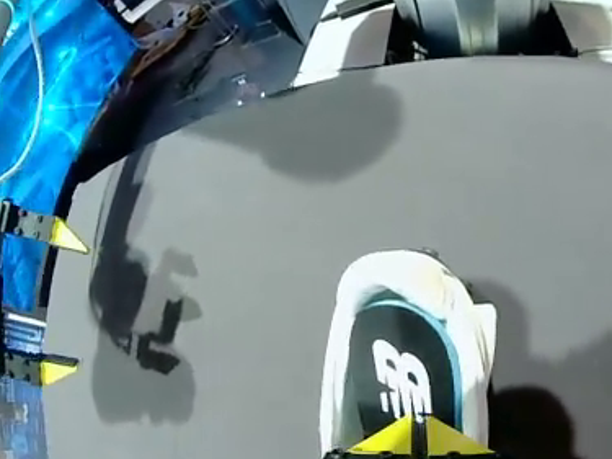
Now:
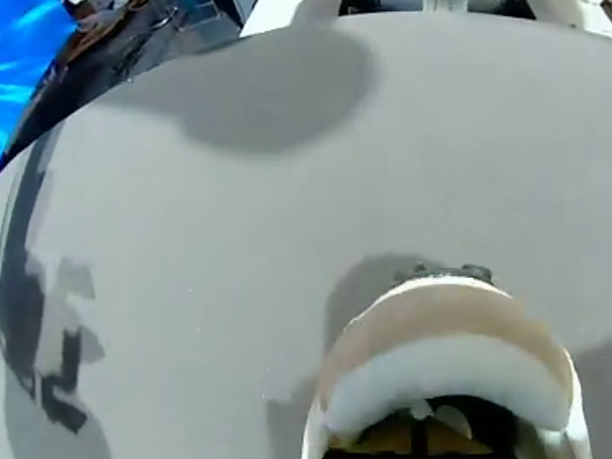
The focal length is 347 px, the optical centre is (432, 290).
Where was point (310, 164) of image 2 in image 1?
[356, 189]
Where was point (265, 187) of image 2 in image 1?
[326, 205]
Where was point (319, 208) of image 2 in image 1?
[361, 220]
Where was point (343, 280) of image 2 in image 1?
hidden
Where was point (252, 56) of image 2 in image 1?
[310, 104]
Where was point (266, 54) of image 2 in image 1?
[322, 103]
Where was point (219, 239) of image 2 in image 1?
[295, 240]
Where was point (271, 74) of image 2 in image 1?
[327, 119]
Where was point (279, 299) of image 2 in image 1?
[334, 279]
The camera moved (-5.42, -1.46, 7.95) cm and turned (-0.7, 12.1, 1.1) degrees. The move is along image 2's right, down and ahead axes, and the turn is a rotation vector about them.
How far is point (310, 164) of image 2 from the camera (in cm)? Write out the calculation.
In image 1: (356, 189)
Lens distortion: too large to triangulate
Estimated depth ≈ 18.5 cm
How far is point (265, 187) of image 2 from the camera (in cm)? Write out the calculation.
In image 1: (326, 205)
Lens distortion: too large to triangulate
Estimated depth ≈ 18.1 cm
